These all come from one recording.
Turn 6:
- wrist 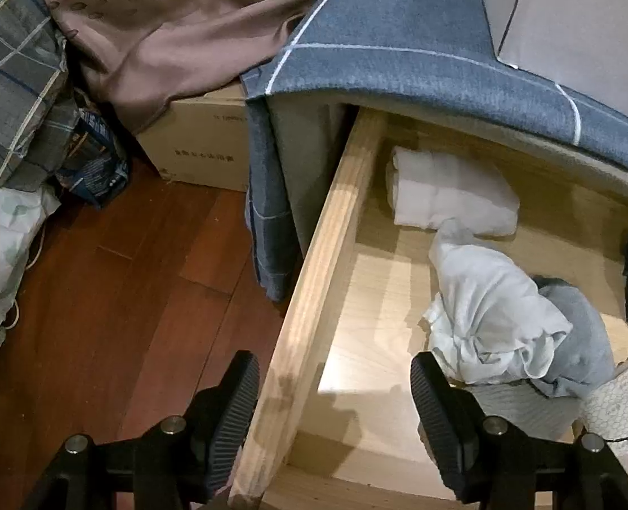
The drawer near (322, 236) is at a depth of 17 cm.
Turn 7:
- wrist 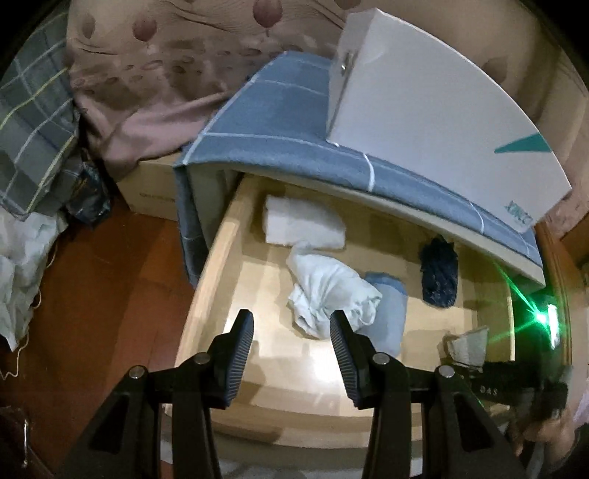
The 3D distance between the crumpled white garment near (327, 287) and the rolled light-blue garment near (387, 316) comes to 7 cm.
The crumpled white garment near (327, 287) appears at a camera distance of 20 cm.
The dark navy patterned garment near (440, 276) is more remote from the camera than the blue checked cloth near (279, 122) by 10 cm.
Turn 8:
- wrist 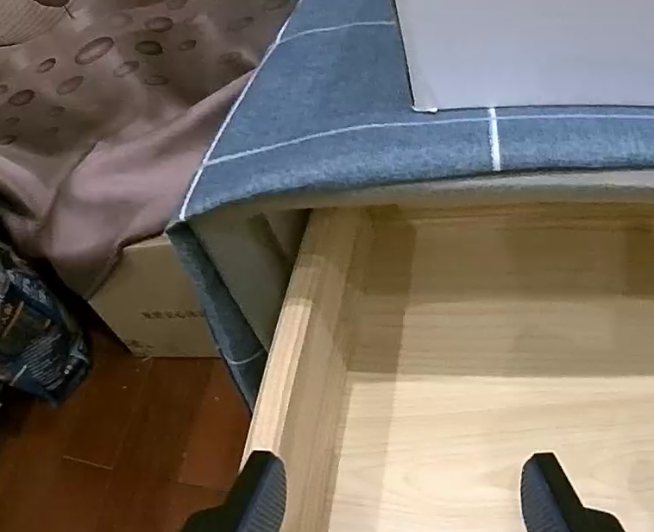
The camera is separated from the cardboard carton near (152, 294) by 64 cm.
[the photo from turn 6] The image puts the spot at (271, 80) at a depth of 13 cm.
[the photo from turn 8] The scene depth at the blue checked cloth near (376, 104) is 23 cm.
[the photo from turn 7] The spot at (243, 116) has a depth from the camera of 16 cm.
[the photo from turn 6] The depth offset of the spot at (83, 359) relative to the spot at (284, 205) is 31 cm.
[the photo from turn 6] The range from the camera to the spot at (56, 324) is 58 cm.
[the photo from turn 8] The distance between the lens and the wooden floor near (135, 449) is 69 cm.
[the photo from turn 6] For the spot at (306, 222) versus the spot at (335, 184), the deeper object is the spot at (306, 222).
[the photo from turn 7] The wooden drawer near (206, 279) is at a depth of 17 cm.
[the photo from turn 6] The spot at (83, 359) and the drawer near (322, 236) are 63 cm apart.
